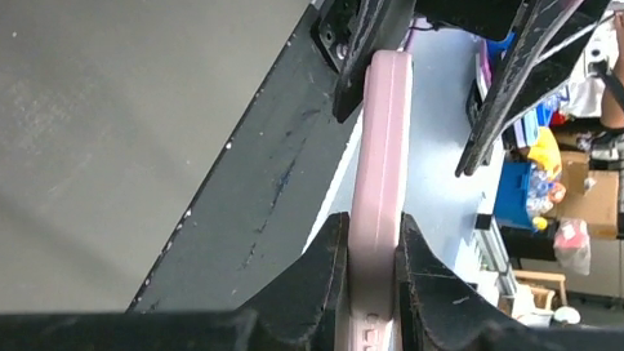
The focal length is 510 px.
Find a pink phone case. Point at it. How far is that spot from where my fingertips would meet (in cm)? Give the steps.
Where the fingertips would meet: at (372, 226), depth ≈ 14.9 cm
Pink phone case: at (378, 204), depth ≈ 11.5 cm
Forward = object depth - fingertip depth = 11.5 - 14.9 = -3.4 cm
Right of the fingertips ≈ 0.1 cm
Down from the fingertips ≈ -0.9 cm
Straight-line distance = sqrt(forward^2 + right^2 + down^2) = sqrt((-3.4)^2 + 0.1^2 + (-0.9)^2) = 3.5 cm
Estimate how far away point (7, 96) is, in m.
0.217
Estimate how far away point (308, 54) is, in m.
0.412
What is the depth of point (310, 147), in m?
0.412
